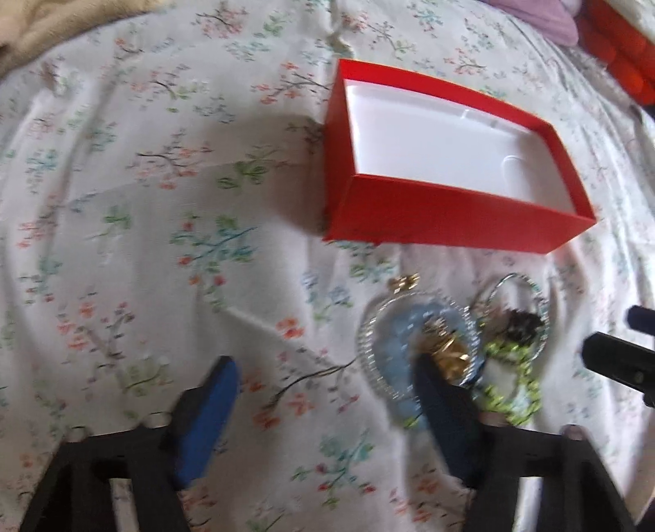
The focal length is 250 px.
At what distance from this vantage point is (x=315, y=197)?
0.169 meters

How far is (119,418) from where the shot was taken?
0.113m

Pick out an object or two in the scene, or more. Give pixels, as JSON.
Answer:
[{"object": "blue bead bracelet", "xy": [389, 352]}, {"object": "clear ring", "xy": [369, 327]}]

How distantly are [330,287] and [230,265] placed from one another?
0.174 feet

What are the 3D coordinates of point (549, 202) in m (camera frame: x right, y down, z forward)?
(0.161, -0.052, 0.168)

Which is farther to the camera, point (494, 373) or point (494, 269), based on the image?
point (494, 269)

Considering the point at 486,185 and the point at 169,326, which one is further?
the point at 486,185

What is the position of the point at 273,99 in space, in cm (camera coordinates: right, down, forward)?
(-3.9, -12.6, 18.5)

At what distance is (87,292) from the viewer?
0.132m

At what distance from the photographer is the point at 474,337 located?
0.163 meters

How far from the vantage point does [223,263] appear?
14.5 cm

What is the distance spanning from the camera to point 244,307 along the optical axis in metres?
0.140

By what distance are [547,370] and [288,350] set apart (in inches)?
7.19

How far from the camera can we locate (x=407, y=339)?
0.156 metres

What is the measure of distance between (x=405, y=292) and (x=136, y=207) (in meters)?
0.165

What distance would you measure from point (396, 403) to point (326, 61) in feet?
0.855

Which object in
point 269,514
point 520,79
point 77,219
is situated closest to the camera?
point 269,514

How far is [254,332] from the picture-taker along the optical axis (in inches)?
5.41
